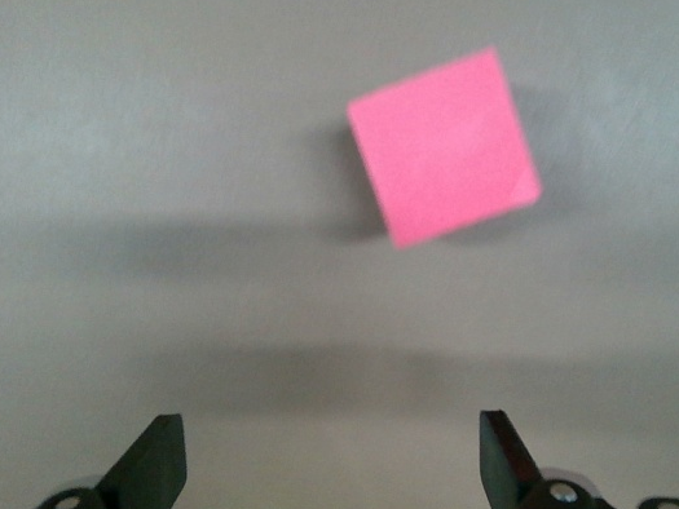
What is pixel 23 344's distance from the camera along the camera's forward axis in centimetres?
29.2

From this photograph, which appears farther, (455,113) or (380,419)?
(380,419)

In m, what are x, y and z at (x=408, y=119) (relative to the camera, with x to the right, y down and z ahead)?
(0.026, -0.052, 0.189)

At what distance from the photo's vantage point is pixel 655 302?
0.242 meters

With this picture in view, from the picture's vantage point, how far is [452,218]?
0.192 m

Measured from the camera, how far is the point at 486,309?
0.254 m

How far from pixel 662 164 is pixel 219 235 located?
8.91 inches

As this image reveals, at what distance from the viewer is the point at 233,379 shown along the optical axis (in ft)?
0.910

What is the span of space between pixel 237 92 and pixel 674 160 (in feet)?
0.722

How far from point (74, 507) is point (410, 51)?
8.78 inches

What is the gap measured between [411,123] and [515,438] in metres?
0.117

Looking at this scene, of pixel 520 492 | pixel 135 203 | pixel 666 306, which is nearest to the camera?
pixel 520 492

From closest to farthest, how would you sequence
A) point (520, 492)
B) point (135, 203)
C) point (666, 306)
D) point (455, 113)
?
point (520, 492) < point (455, 113) < point (666, 306) < point (135, 203)

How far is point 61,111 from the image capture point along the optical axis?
27.0 centimetres

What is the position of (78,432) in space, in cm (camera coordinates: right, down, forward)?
(-14.8, 10.1, 29.5)

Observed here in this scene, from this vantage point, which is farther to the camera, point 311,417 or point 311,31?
point 311,417

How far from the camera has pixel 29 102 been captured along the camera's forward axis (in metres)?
0.272

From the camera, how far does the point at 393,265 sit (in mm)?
258

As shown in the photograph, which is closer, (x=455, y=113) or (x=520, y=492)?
(x=520, y=492)

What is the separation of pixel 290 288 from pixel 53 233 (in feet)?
0.441

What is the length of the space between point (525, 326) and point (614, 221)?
0.068 m

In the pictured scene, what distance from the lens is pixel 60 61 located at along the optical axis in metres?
0.266

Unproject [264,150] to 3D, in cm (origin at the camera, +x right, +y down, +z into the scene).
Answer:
(-3.8, -5.4, 25.9)
